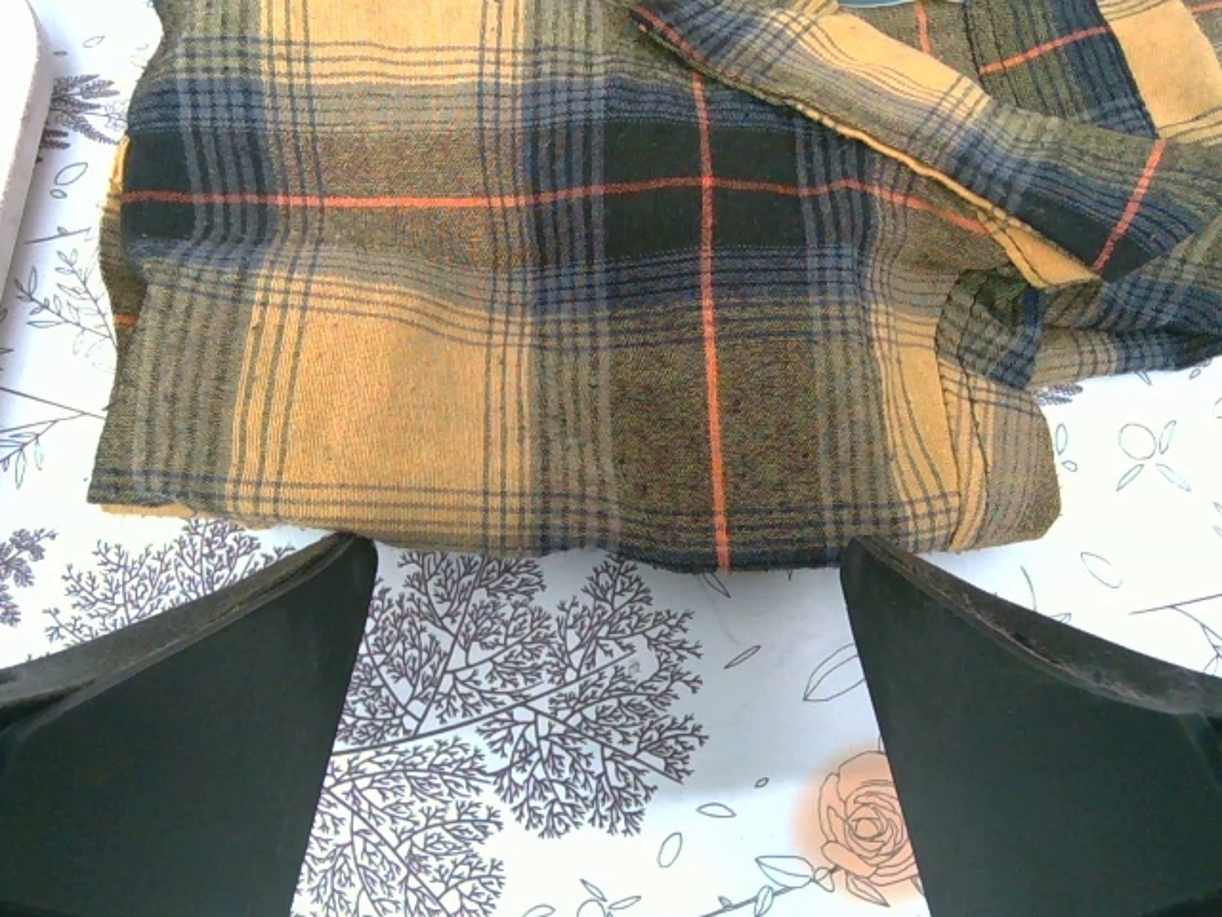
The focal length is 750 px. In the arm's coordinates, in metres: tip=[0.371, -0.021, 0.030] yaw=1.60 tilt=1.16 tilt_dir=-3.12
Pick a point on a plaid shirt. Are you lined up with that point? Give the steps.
Plaid shirt: at (575, 287)
Where the gripper would land if lowered vertically: (606, 551)
Gap right in the image ≈ -0.006 m
Gap up in the image ≈ 0.056 m
Image right, in the arm's axes = (cos(yaw), sin(yaw)) = (cos(1.60), sin(1.60)) = (-0.029, 1.000)
Image up, in the arm's axes = (-sin(yaw), cos(yaw)) = (-1.000, -0.029)
Move = gap right × image right + gap up × image up = -0.006 × (-0.029, 1.000) + 0.056 × (-1.000, -0.029) = (-0.056, -0.008) m
Target = tip + move = (0.371, -0.021) + (-0.056, -0.008) = (0.315, -0.029) m
Length of the move = √((-0.056)² + (-0.008)²) = 0.057 m
Lined up (within 0.02 m)? 0.057 ≥ 0.02, so no
